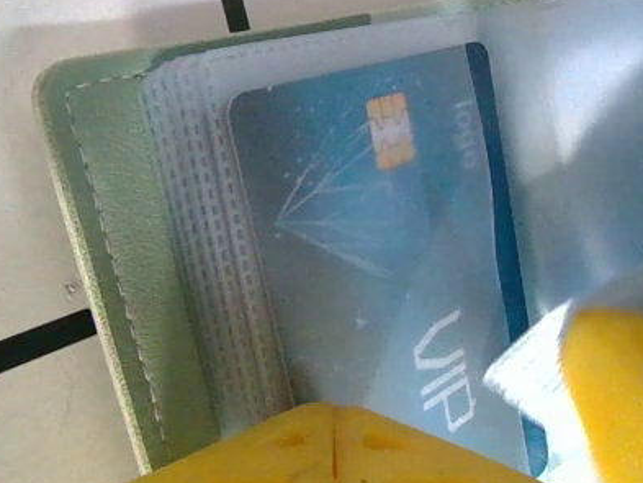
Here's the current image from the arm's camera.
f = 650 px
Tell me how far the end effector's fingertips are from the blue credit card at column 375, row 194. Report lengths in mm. 37 mm
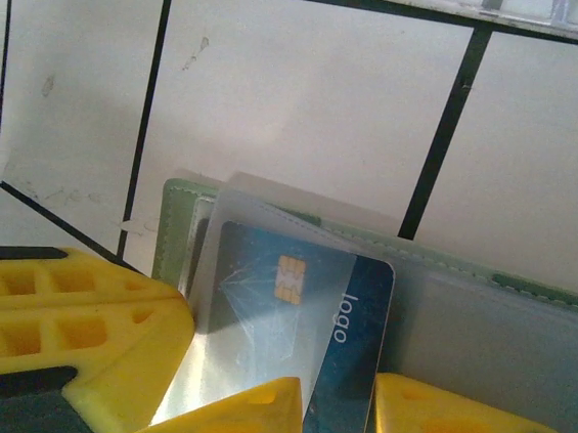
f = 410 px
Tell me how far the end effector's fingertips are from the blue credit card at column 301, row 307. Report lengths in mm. 23 mm
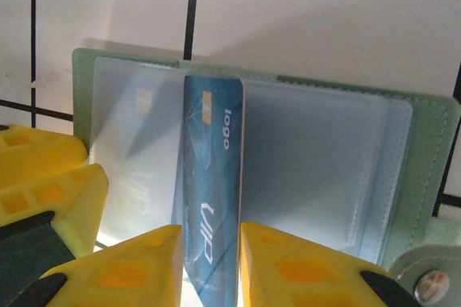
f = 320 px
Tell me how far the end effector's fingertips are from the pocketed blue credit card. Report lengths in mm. 43 mm
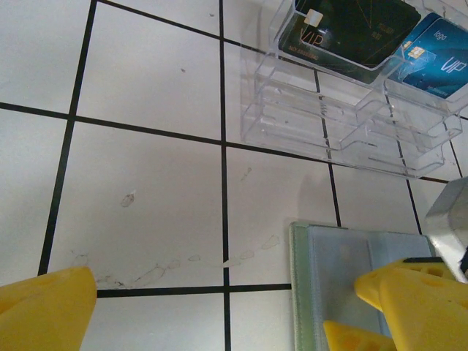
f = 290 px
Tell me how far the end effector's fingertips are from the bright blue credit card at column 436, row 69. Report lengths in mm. 250 mm
